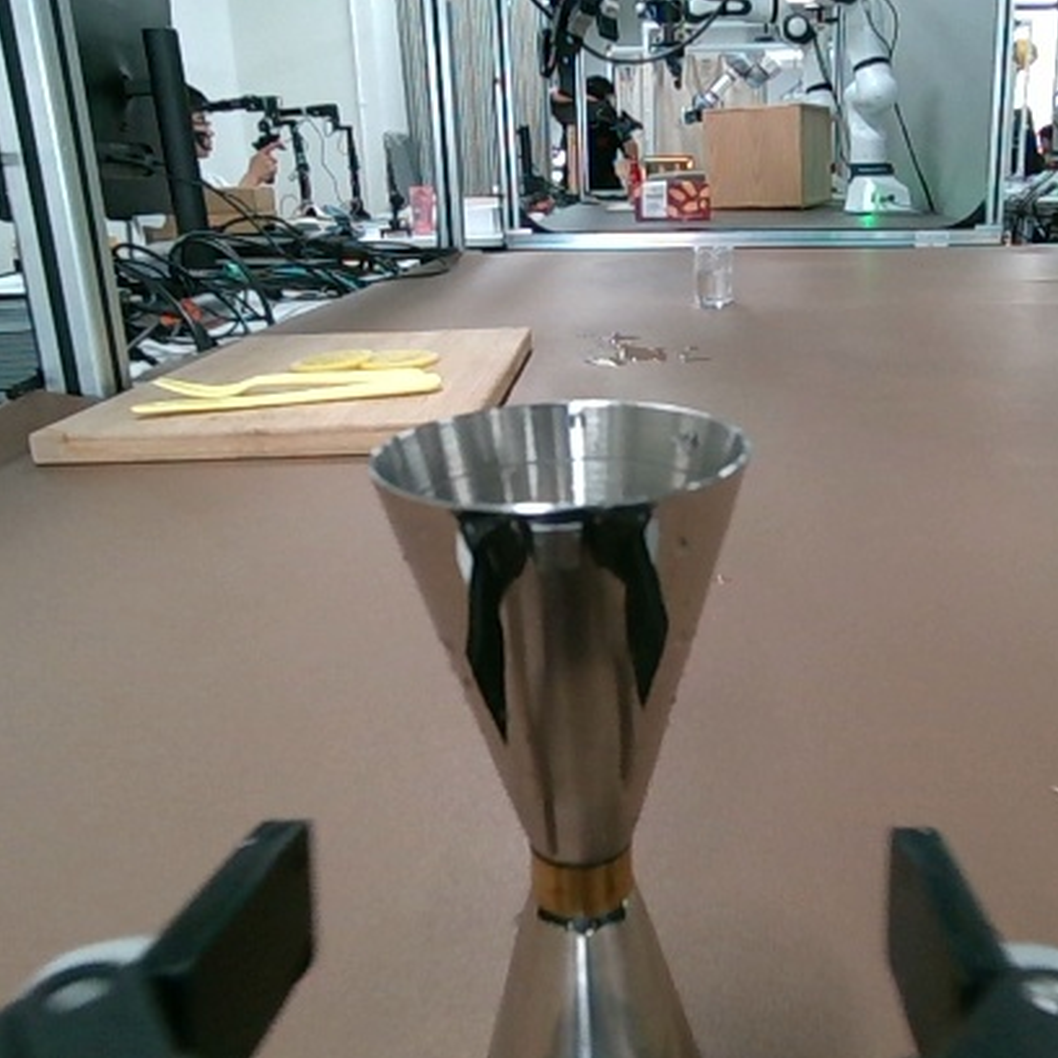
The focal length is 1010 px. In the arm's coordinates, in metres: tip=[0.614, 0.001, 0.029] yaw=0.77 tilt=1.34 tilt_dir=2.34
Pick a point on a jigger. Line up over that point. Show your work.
Jigger: at (561, 613)
Spot straight below the gripper: (618, 1038)
Gap right in the picture ≈ -0.002 m
Gap up in the picture ≈ -0.021 m, after correcting for the viewing angle (in raw pixels, the point is above the landing spot)
Picture right, in the arm's axes = (cos(yaw), sin(yaw)) = (cos(0.77), sin(0.77)) = (0.718, 0.696)
Picture up, in the arm's axes = (-sin(yaw), cos(yaw)) = (-0.696, 0.718)
Move = gap right × picture right + gap up × picture up = -0.002 × (0.718, 0.696) + (-0.021) × (-0.696, 0.718) = (0.013, -0.016) m
Goal = tip + move = (0.614, 0.001) + (0.013, -0.016) = (0.627, -0.015) m
Distance to move = √(0.013² + (-0.016)²) = 0.021 m
Lined up before the move (within 0.02 m)? 0.021 ≥ 0.02, so no
